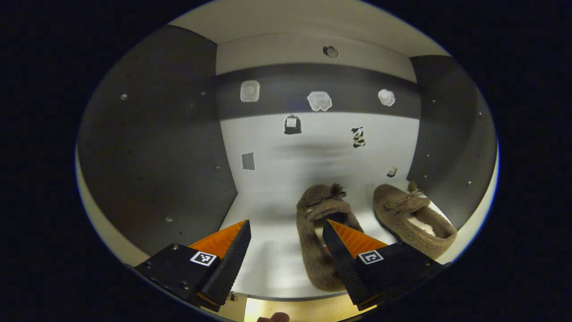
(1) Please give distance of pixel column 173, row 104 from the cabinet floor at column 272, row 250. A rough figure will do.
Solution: 0.28 m
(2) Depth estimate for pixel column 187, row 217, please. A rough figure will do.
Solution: 0.15 m
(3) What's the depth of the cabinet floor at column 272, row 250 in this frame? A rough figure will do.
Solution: 0.19 m
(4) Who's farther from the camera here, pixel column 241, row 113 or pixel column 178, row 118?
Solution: pixel column 241, row 113
